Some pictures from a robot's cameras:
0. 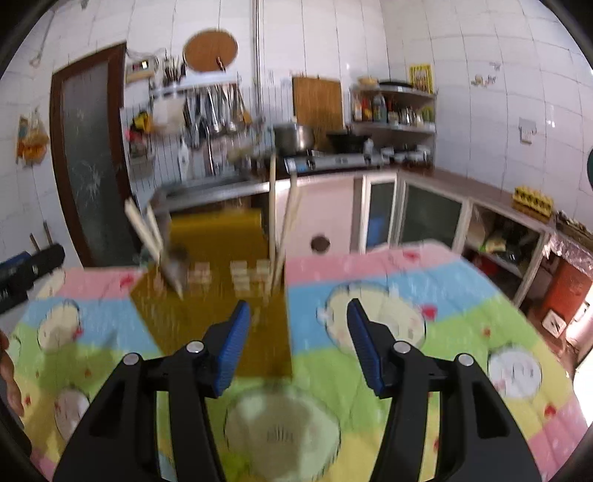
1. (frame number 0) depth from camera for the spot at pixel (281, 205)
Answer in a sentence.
The camera is separated from the spot at pixel (281, 205) by 113.8 centimetres.
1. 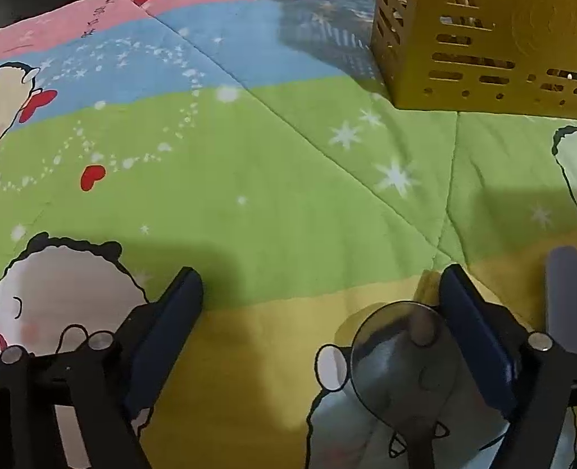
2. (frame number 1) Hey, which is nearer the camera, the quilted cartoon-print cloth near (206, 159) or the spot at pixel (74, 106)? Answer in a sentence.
From the camera's viewpoint, the closer of the quilted cartoon-print cloth near (206, 159) and the spot at pixel (74, 106) is the quilted cartoon-print cloth near (206, 159).
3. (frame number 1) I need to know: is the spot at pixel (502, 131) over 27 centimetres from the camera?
no
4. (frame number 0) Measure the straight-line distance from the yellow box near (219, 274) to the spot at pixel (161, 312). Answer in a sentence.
The vector from the yellow box near (219, 274) to the spot at pixel (161, 312) has a length of 8.3 centimetres.
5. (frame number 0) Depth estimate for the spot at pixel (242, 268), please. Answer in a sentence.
In camera coordinates, the spot at pixel (242, 268) has a depth of 24.5 centimetres.
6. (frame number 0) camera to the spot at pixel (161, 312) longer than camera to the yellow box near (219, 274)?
no
